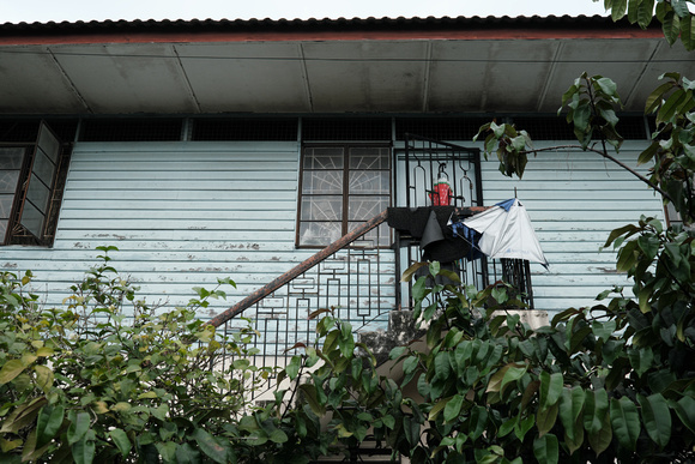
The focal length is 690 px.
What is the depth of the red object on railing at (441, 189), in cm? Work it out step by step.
Opposite edges: (441, 176), (441, 205)
True size ≈ 29.6 cm
Apparent size = 205 − 176 = 29 px
Depth = focal length × true size ÷ apparent size = 690 × 29.6 ÷ 29 = 704.3 cm
